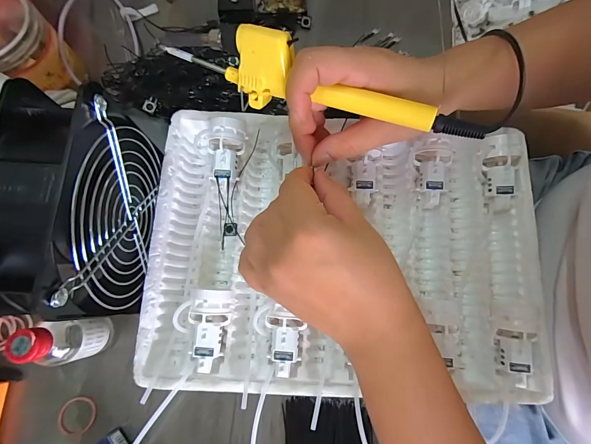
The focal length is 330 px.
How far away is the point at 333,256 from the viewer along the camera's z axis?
0.193m

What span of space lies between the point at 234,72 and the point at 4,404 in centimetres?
35.3

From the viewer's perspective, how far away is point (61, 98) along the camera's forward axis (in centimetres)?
33.2

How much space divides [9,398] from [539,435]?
0.537 metres

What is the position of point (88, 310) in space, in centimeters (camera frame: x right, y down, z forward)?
(-13.7, 5.9, 21.9)

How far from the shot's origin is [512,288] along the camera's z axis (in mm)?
312

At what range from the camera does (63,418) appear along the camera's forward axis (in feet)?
0.961

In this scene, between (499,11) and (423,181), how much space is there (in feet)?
1.821

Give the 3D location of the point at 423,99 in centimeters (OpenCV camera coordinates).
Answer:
(8.9, -8.5, 22.9)

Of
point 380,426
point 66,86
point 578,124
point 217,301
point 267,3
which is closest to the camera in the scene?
point 380,426

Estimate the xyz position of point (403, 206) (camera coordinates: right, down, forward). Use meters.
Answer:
(0.110, -0.016, 0.335)

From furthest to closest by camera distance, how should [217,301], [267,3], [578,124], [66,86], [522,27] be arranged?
[578,124], [267,3], [66,86], [522,27], [217,301]

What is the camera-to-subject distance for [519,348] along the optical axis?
0.884 feet

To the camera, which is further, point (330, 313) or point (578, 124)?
point (578, 124)

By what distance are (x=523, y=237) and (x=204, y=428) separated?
339mm

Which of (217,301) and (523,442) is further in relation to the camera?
(523,442)

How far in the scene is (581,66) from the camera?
30.0 cm

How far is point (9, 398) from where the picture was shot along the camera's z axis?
30.6cm

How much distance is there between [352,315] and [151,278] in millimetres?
178

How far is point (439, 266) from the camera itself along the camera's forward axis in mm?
313

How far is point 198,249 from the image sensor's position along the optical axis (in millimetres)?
311

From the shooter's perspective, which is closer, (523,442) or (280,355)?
(280,355)

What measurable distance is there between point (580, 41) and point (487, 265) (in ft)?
0.699
